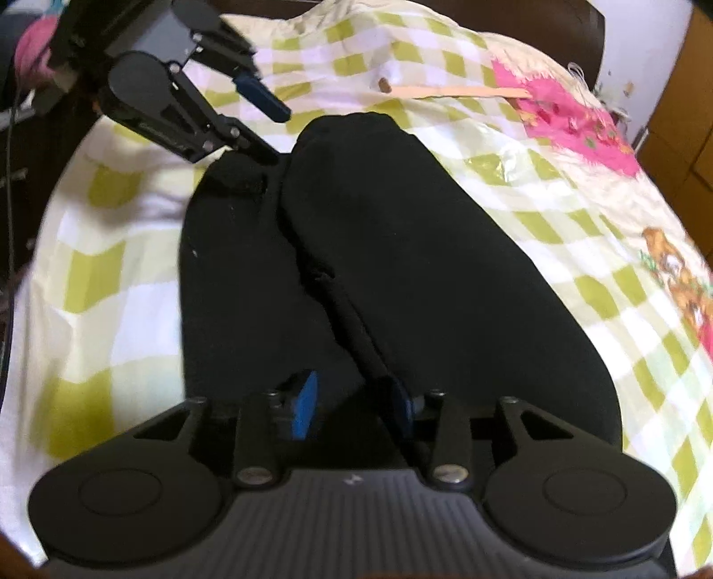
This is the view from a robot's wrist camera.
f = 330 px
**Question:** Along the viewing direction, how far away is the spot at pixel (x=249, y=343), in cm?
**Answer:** approximately 15.7 cm

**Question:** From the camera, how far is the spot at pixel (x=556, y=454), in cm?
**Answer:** approximately 5.7 cm

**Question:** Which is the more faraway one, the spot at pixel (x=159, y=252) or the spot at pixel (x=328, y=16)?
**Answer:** the spot at pixel (x=328, y=16)

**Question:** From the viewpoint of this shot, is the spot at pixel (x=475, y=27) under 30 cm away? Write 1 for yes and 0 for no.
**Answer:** 0

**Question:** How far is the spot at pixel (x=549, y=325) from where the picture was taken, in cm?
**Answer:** approximately 17.0 cm

